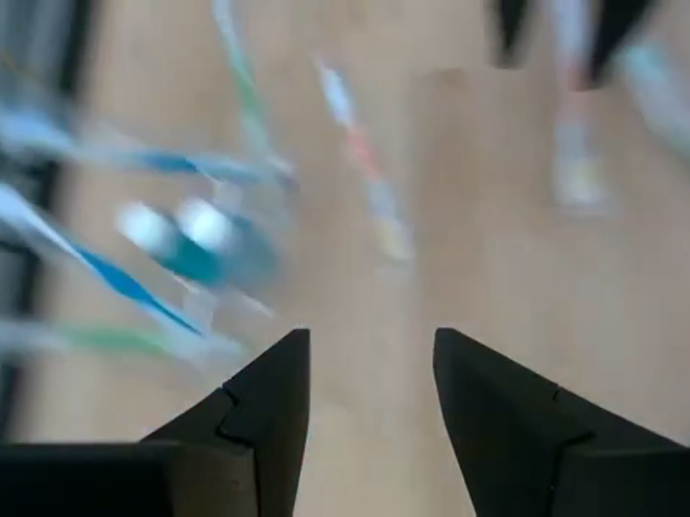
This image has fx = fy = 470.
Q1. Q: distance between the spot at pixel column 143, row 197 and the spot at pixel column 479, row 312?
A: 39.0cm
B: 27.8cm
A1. B

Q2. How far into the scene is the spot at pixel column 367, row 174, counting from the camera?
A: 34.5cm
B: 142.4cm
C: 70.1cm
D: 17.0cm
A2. A

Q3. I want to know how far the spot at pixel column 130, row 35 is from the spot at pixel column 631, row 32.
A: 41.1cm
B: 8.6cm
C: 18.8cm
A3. A

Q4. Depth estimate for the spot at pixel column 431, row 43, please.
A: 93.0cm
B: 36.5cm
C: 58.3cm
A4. B

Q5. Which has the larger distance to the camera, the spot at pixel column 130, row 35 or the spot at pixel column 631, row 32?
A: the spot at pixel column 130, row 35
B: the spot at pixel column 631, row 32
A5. A

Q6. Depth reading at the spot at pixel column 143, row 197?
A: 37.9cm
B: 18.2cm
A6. A

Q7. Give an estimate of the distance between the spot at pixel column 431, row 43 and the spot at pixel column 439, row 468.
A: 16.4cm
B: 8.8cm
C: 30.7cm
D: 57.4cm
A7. C

